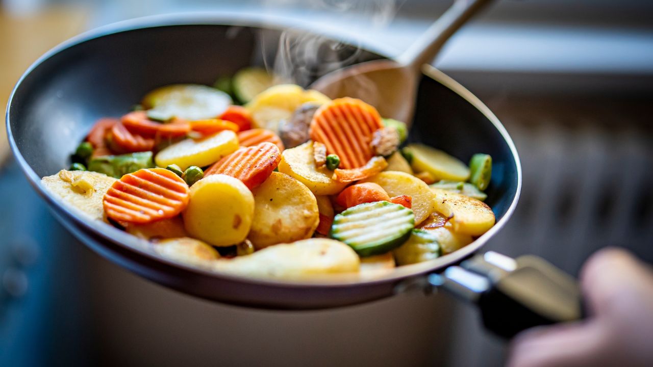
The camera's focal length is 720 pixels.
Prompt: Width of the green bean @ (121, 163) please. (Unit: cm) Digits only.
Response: 1.1

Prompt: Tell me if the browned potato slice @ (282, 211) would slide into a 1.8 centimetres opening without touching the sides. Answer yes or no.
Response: no

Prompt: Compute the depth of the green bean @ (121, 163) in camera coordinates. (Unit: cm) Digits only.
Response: 38.1

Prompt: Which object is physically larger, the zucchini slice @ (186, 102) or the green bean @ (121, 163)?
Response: zucchini slice

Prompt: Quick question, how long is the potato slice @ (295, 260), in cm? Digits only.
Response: 6.3

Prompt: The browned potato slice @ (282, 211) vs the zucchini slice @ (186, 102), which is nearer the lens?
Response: browned potato slice

